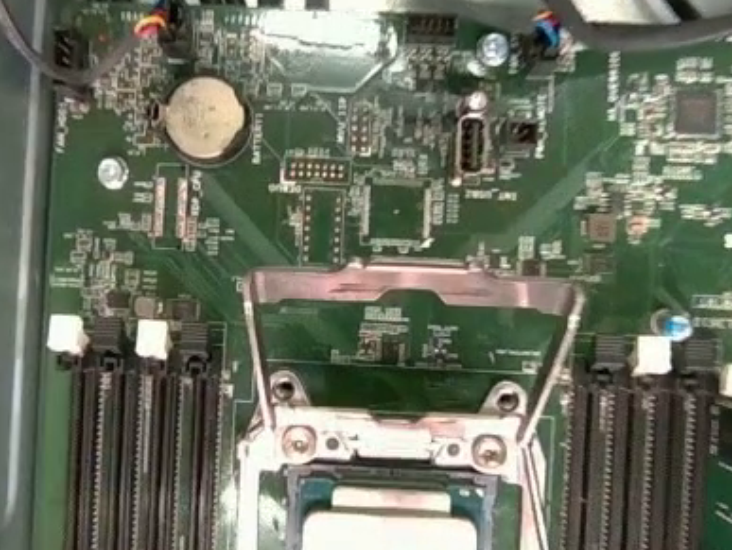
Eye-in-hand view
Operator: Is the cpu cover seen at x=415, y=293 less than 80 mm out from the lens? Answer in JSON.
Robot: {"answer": false}
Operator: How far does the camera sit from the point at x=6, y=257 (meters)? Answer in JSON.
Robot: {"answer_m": 0.175}
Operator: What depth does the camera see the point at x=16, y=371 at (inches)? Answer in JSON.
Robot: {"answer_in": 7.1}
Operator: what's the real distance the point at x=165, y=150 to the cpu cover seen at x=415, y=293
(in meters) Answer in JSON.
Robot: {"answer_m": 0.073}
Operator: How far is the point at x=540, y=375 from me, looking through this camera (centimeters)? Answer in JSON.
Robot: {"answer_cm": 18.7}
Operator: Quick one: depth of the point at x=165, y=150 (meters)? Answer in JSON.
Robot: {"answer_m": 0.189}
